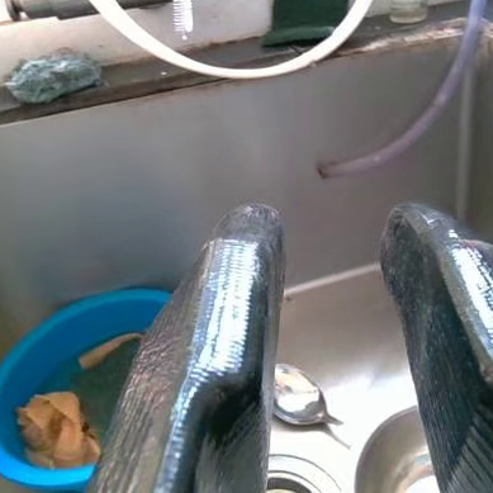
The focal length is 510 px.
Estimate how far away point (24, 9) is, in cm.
33.5
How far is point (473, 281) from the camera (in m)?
0.067
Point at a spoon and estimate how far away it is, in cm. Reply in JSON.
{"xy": [298, 396], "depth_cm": 38.0}
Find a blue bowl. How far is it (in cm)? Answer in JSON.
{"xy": [53, 366], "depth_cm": 40.7}
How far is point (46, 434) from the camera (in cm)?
35.2
